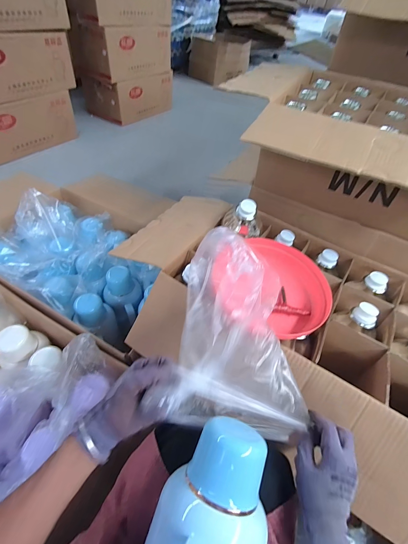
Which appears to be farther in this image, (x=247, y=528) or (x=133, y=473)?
(x=133, y=473)

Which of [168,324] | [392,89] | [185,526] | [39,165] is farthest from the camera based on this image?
[39,165]

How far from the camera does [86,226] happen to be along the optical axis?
1.00 m

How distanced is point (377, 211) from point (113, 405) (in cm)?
78.4

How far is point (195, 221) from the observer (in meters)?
0.75

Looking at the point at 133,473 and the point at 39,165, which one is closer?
the point at 133,473

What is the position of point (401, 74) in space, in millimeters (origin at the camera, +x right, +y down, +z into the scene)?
(631, -631, 874)

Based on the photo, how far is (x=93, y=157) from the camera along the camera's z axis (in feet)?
7.28

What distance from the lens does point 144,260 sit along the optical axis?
61.8cm

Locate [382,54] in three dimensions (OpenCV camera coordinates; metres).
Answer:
(0.565, -0.689, 0.865)

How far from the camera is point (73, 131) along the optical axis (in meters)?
2.01

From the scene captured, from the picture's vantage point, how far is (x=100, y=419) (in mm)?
348

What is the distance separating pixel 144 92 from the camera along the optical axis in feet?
7.36

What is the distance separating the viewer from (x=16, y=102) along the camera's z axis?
1.60 m

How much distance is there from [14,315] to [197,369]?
2.173 ft

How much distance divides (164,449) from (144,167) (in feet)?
8.65

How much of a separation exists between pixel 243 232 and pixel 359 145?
0.32 meters

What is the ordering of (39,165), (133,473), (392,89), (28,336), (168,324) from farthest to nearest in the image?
1. (39,165)
2. (392,89)
3. (28,336)
4. (168,324)
5. (133,473)

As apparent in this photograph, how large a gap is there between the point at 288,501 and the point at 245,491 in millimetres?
111

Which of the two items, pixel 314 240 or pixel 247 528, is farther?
pixel 314 240

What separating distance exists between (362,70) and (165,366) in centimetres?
113.3

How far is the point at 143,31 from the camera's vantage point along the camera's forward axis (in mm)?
1955

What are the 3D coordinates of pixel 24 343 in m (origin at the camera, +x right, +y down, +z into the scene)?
(-0.477, 0.190, 0.724)
